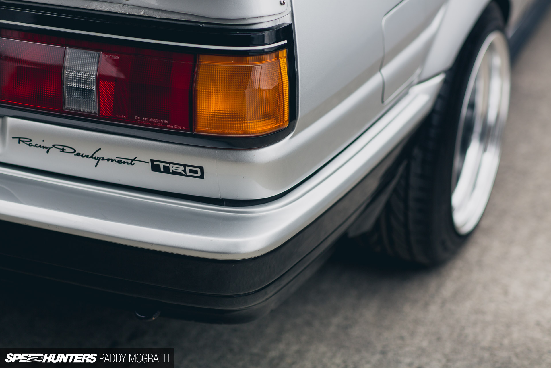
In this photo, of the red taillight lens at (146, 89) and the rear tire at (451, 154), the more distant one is the rear tire.
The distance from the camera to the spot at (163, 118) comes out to 111.8 centimeters.
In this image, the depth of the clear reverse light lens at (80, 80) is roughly 112.4 centimeters.
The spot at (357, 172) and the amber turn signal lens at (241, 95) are 30.1 centimeters apart.
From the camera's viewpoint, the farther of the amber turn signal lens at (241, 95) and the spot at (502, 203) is the spot at (502, 203).
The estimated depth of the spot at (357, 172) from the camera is 131.3 centimeters.
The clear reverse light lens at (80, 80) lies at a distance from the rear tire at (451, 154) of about 84.8 centimeters.
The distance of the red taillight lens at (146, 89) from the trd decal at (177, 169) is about 12.3 centimeters.
